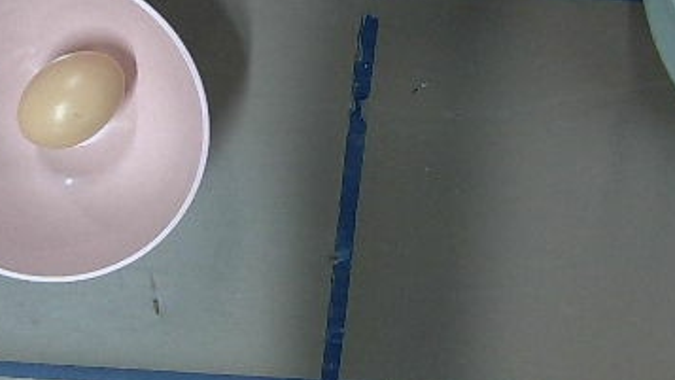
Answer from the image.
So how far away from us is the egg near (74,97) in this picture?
42.3cm.
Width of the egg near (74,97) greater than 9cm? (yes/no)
No.
